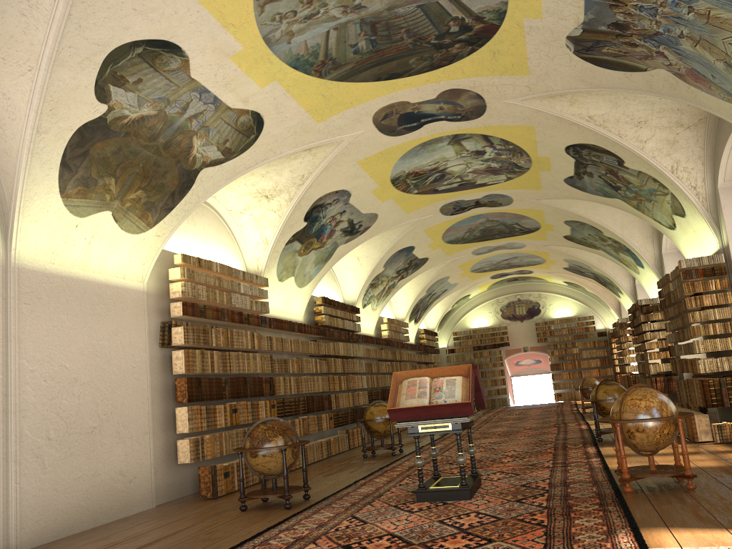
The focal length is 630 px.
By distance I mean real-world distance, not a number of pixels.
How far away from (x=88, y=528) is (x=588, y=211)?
55.8ft

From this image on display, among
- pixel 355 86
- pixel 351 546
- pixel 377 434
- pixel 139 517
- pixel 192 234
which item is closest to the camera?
pixel 351 546

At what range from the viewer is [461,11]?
32.5 feet

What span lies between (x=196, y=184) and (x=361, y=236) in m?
8.44

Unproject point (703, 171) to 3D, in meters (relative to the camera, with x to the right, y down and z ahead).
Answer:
(7.22, -2.46, 13.55)

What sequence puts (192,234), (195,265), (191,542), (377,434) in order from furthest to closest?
(377,434) > (192,234) > (195,265) > (191,542)

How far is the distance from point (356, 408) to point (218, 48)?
14480 mm

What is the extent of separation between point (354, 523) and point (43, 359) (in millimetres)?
5291

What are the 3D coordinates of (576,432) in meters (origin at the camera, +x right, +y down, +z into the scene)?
(5.89, 4.06, 17.74)

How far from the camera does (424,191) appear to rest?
18912 millimetres

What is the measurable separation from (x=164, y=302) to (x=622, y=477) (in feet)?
29.7

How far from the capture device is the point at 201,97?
10.6m

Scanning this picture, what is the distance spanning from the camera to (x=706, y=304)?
43.5 ft

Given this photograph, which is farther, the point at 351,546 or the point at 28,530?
the point at 28,530

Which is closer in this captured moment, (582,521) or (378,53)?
(582,521)

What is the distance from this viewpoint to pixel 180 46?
9.34 meters

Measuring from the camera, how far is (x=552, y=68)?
11.3 m

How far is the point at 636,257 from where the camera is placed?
21953 millimetres

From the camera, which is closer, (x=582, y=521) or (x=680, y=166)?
(x=582, y=521)

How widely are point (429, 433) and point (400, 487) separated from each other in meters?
2.02

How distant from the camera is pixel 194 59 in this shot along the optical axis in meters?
9.70

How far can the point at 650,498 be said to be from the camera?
8181mm

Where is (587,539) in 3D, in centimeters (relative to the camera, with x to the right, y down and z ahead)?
(225, 255, 642)
